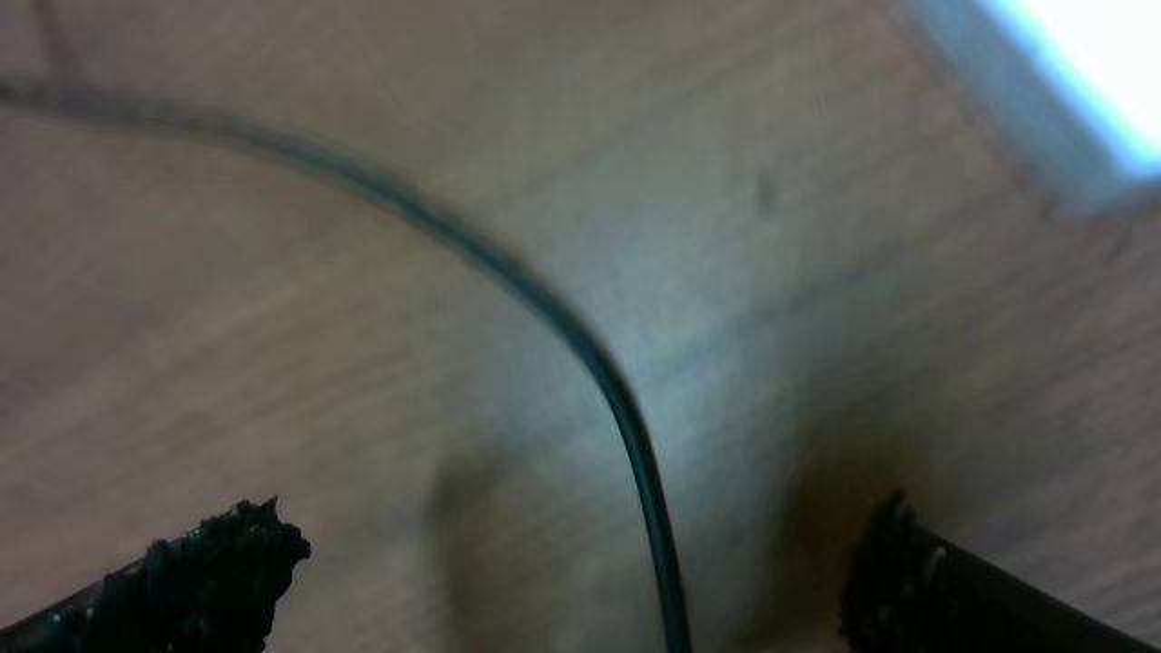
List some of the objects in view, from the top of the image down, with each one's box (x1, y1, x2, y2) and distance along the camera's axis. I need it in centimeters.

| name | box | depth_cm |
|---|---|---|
| white box | [911, 0, 1161, 214] | 10.0 |
| black cable | [0, 78, 691, 653] | 20.0 |

